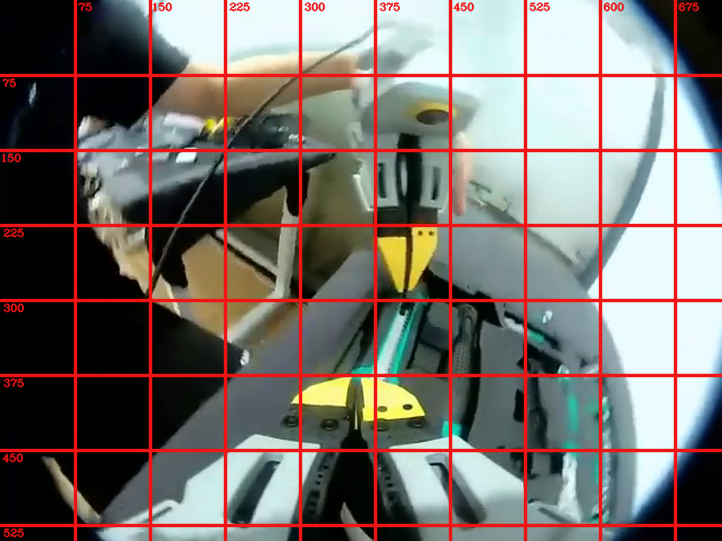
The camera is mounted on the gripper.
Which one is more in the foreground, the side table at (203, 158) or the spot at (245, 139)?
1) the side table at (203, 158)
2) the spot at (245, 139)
1
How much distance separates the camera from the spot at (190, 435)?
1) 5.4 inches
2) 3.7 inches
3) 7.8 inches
2
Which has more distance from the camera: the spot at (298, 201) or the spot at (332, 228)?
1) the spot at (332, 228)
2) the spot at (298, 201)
1
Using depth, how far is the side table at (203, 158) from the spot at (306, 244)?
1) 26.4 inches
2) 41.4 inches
1
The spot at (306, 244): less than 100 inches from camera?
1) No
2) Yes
2
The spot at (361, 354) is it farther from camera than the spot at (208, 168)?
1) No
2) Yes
1
